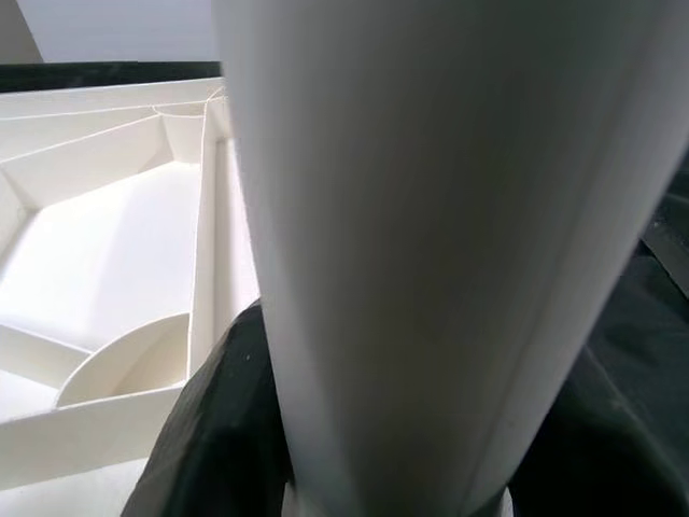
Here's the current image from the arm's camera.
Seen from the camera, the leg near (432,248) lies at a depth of fifty millimetres.
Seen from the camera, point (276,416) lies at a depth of fifty-nine millimetres.
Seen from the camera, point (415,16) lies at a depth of forty-one millimetres.
